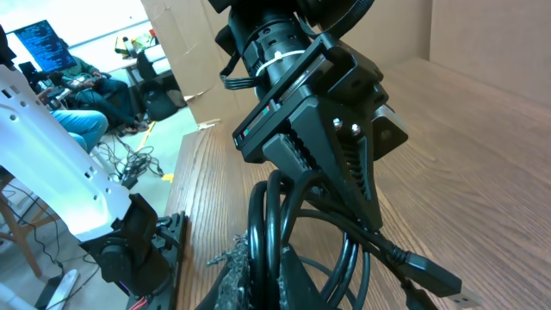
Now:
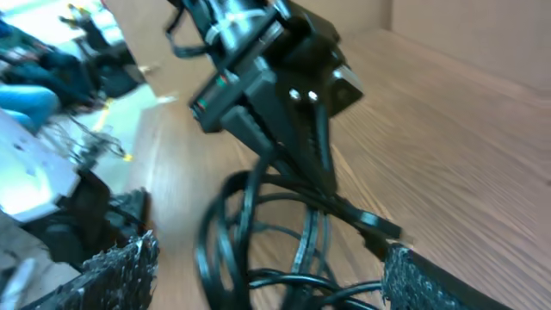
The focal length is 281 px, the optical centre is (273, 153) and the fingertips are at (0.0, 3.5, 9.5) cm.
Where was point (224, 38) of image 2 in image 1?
[270, 73]
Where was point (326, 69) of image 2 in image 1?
[368, 102]
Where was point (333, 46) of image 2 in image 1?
[375, 81]
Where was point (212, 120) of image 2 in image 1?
[253, 149]
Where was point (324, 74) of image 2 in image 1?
[366, 107]
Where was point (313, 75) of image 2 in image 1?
[356, 107]
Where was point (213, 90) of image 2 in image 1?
[258, 120]
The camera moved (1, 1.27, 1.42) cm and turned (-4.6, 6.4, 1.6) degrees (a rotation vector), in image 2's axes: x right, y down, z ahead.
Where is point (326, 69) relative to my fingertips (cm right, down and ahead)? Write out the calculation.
Match in image 1: (368, 102)
Lens distortion: small
Without the rotation = (368, 102) rotated by (4.6, -6.4, -1.6) degrees = (334, 78)
Shift in y = 78 − 69 = 9 px, too small to triangulate
Depth by eye ≈ 18.7 cm
Right of the camera = (x − centre x) × depth ÷ focal length = (326 − 273) × 18.7 ÷ 281 = 3.5 cm
Down from the camera = (y − centre y) × depth ÷ focal length = (69 − 153) × 18.7 ÷ 281 = -5.6 cm
Offset = (right, down, depth) − fingertips = (3.5, -5.6, 18.7) − (0.0, 3.5, 9.5) = (3.5, -9.1, 9.2) cm
Between the fingers? no
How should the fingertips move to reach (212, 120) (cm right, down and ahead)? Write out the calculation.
Match in image 1: (253, 149)
Lens distortion: small
Without the rotation = (253, 149) rotated by (4.6, -6.4, -1.6) degrees = (220, 127)
Shift in x = 220 − 212 = 8 px, too small to triangulate
Depth by eye ≈ 18.2 cm
Right of the camera = (x − centre x) × depth ÷ focal length = (212 − 273) × 18.2 ÷ 281 = -4.0 cm
Down from the camera = (y − centre y) × depth ÷ focal length = (120 − 153) × 18.2 ÷ 281 = -2.1 cm
Offset = (right, down, depth) − fingertips = (-4.0, -2.1, 18.2) − (0.0, 3.5, 9.5) = (-4.0, -5.6, 8.7) cm
Between the fingers? no
